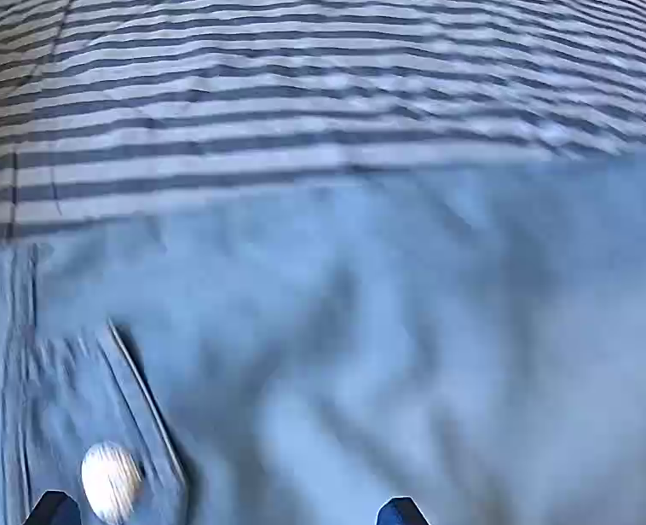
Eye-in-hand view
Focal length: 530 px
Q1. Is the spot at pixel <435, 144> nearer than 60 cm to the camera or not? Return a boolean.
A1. true

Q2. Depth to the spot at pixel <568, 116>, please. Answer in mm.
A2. It's about 361 mm away.

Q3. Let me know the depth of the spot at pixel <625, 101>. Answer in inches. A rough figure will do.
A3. 15 in, roughly.

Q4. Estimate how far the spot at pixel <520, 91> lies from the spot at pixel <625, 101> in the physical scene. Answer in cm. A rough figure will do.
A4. Estimated: 12 cm.

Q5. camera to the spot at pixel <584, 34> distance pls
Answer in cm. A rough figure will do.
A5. Roughly 45 cm.

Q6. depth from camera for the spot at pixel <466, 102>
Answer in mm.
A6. I'd estimate 349 mm.

